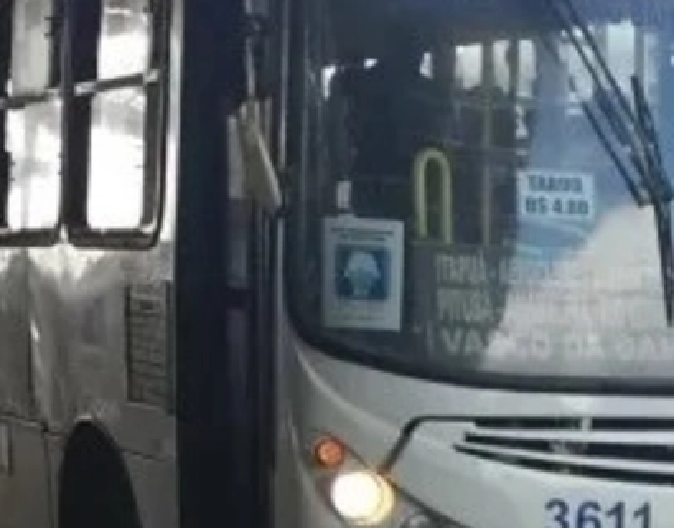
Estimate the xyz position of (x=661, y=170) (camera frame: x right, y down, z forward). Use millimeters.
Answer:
(882, -253, 6881)

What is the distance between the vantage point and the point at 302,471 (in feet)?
22.1

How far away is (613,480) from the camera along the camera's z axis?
22.1 feet

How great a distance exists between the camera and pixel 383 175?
6.82 m

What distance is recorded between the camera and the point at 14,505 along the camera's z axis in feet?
30.4

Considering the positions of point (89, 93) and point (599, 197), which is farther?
point (89, 93)

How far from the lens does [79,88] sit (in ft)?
27.7

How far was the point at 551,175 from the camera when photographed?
683cm

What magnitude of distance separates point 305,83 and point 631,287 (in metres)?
1.04

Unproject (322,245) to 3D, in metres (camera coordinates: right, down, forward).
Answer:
(-0.04, -0.05, 6.78)

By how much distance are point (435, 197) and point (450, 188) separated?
5 centimetres

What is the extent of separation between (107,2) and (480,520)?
8.02 ft

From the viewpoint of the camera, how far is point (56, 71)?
8.71m

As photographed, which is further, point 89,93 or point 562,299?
point 89,93

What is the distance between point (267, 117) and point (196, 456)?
112 cm

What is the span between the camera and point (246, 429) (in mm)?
7119

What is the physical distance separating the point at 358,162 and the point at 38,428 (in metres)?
2.50

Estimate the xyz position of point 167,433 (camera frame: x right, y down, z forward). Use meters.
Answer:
(-0.50, 0.50, 7.56)

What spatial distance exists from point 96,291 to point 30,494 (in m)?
1.16

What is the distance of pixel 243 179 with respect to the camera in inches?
270
